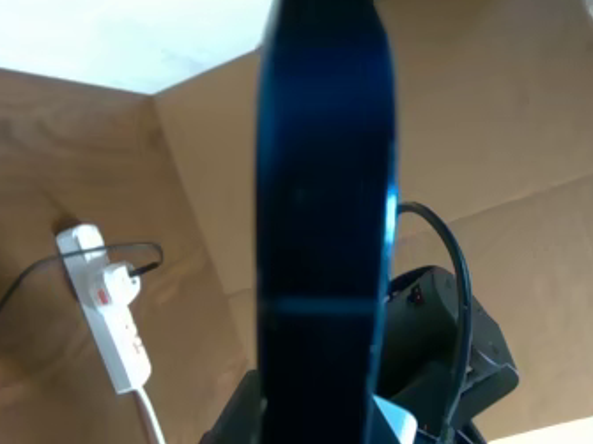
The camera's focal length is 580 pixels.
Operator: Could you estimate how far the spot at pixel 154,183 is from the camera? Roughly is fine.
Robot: The distance between the lens and the spot at pixel 154,183 is 100 centimetres.
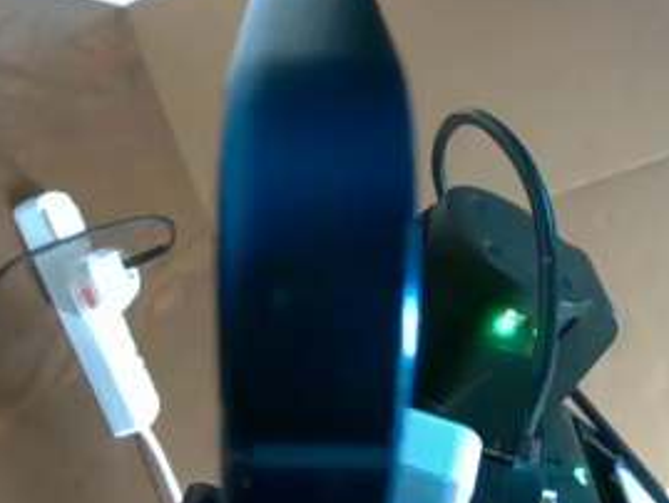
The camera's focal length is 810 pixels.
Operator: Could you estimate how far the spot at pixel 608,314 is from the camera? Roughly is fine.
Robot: The distance between the lens and the spot at pixel 608,314 is 26 centimetres.
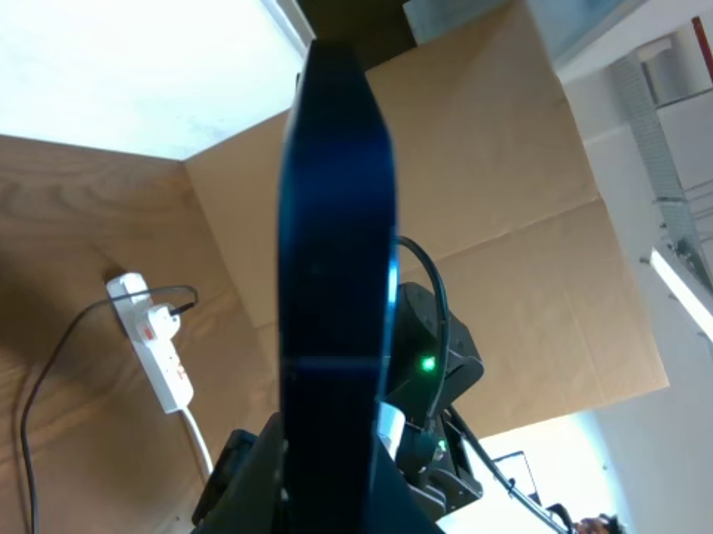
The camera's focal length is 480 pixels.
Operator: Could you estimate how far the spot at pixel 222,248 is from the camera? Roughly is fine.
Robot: The distance between the lens and the spot at pixel 222,248 is 108 centimetres.
